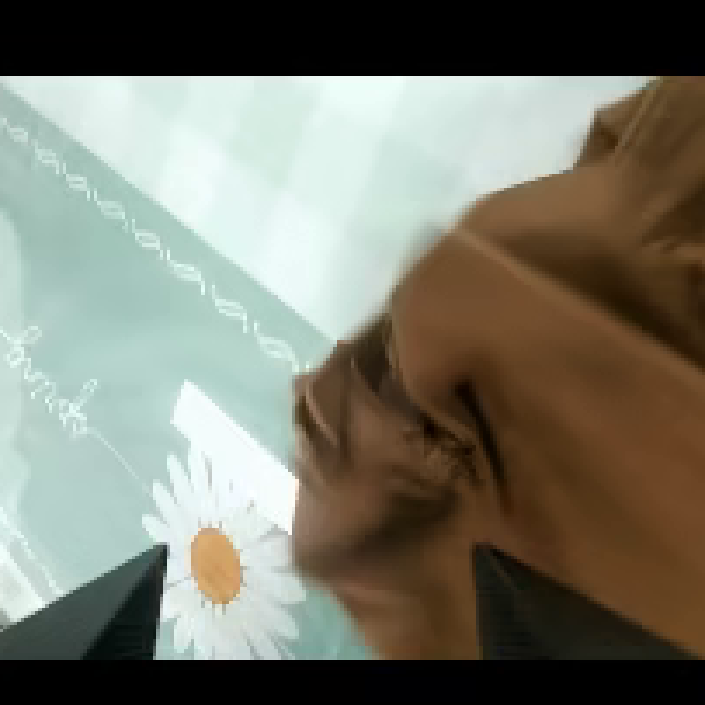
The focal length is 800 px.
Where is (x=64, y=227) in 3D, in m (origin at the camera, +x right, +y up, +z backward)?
(-0.151, 0.066, -0.417)

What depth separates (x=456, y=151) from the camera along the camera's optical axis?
25.9cm

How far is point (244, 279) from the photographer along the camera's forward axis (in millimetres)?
328

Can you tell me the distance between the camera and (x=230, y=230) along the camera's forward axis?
0.331 m

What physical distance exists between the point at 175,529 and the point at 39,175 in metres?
0.206

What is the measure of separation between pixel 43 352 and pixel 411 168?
0.872 feet

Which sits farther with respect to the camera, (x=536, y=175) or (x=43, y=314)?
(x=43, y=314)

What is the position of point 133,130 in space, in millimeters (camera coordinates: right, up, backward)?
(-101, 102, -371)

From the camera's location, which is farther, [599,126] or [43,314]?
[43,314]

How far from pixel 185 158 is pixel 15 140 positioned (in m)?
0.154

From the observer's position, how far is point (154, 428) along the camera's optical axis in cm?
37.7

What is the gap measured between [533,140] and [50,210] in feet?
0.924

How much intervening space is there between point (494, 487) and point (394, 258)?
0.085m

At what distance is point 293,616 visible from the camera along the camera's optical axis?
323 millimetres

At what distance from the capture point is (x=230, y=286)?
1.094 feet

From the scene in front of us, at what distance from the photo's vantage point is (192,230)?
34.8 centimetres

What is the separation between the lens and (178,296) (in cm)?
35.8

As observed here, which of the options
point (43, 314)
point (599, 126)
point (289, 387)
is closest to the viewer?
point (599, 126)

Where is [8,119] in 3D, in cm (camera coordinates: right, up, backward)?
(-19.2, 12.9, -44.7)

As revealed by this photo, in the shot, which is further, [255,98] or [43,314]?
[43,314]

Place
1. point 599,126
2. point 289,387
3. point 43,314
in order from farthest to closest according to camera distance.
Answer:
1. point 43,314
2. point 289,387
3. point 599,126

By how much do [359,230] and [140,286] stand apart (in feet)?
0.447

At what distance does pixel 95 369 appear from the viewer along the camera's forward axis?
0.407 metres
